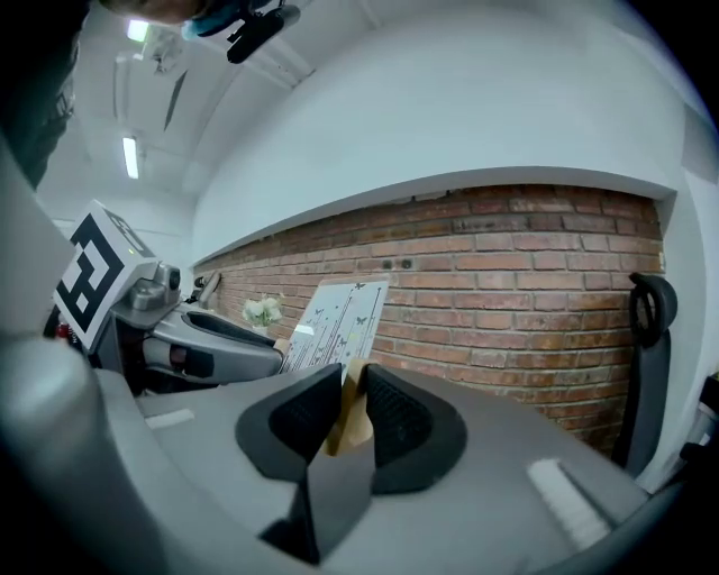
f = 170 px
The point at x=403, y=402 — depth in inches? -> 2.7 inches
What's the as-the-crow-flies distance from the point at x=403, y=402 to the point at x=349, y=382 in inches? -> 1.9 inches
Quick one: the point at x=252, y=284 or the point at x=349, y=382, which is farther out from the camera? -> The point at x=252, y=284
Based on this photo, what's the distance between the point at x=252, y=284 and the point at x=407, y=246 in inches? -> 43.4 inches
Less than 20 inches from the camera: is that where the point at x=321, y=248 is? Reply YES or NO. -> NO
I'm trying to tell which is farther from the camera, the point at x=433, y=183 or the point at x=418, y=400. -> The point at x=433, y=183
